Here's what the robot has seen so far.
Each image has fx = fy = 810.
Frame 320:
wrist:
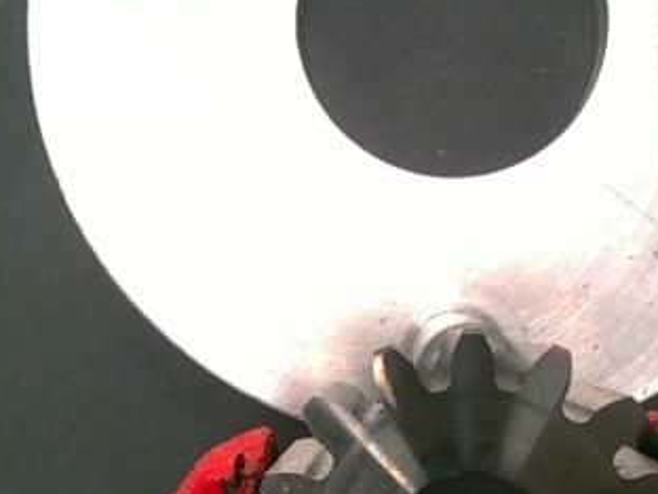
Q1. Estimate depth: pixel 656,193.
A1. 13.1 cm

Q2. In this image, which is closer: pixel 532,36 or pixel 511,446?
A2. pixel 511,446

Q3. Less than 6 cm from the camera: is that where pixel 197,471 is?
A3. no

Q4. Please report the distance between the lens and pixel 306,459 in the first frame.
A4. 8.5 cm

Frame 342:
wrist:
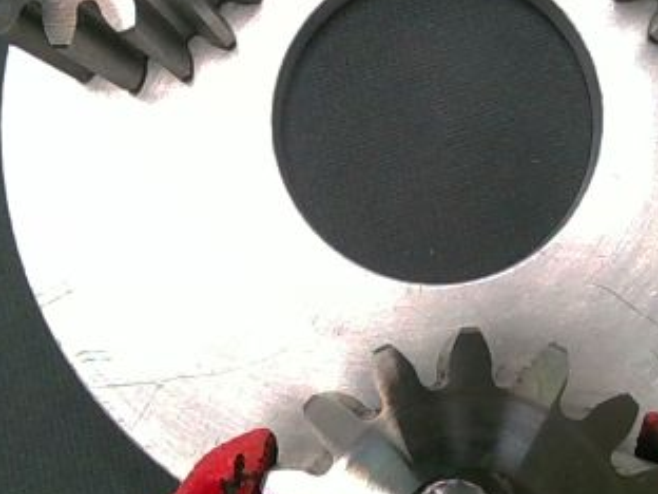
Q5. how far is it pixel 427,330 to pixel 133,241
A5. 4.8 cm

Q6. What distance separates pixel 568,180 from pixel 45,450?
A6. 9.7 cm

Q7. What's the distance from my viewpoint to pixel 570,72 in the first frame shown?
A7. 13.7 cm

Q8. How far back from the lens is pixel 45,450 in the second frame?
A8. 13.7 cm

